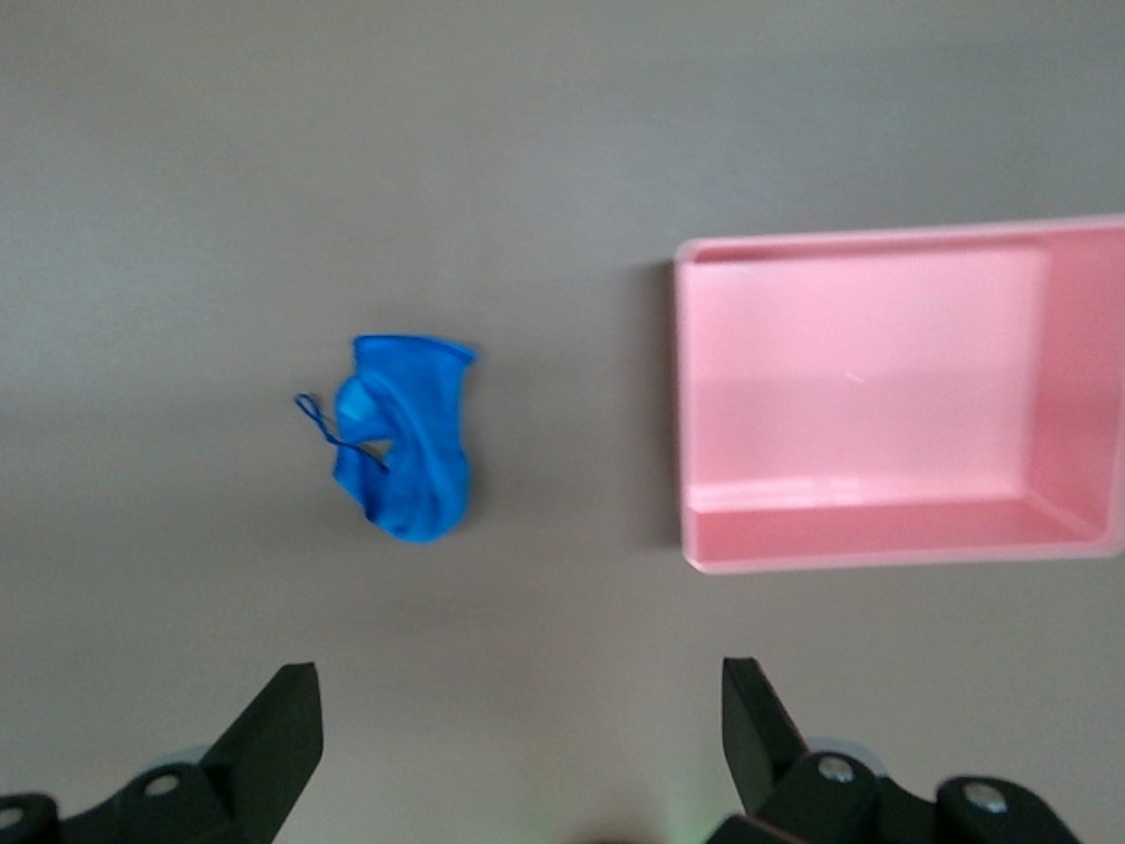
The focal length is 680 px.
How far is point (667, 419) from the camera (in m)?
0.58
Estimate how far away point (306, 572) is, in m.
0.62
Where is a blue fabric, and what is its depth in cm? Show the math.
Location: (399, 396)
Edges: (378, 524), (387, 336)
Span in pixels = √((387 − 378)² + (524 − 336)²) = 188 px
Real span ≈ 15.9 cm
Depth = focal length × real span / span in pixels = 680 × 15.9 / 188 = 57.5 cm
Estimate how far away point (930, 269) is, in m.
0.55
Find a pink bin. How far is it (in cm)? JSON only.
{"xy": [900, 396], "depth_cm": 56.9}
